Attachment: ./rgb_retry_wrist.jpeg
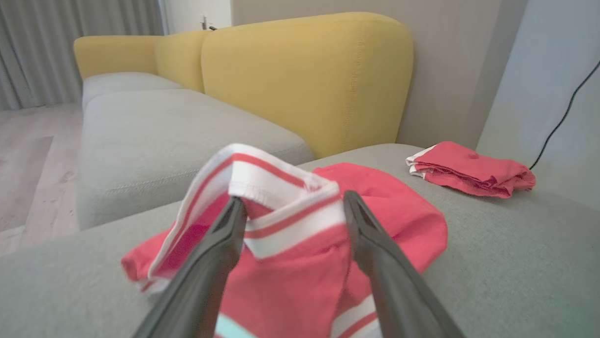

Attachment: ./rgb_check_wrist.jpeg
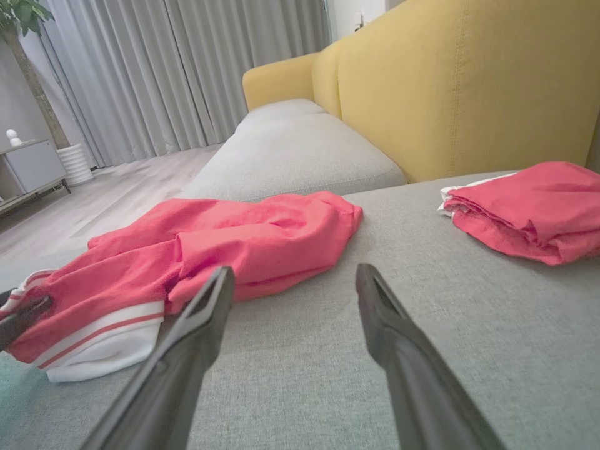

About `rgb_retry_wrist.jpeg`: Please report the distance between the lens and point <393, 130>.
33.6 in or so.
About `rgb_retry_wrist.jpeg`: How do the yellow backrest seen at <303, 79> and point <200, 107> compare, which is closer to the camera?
Looks like the yellow backrest seen at <303, 79>.
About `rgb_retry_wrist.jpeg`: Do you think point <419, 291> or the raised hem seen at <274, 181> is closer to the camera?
I'd say point <419, 291>.
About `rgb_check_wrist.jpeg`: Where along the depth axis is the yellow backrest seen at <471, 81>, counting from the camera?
Roughly 21.8 in from the viewpoint.
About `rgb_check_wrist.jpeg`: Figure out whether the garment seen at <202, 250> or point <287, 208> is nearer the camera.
That's the garment seen at <202, 250>.
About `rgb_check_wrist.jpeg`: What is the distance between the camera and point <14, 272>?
It's 17.3 in away.
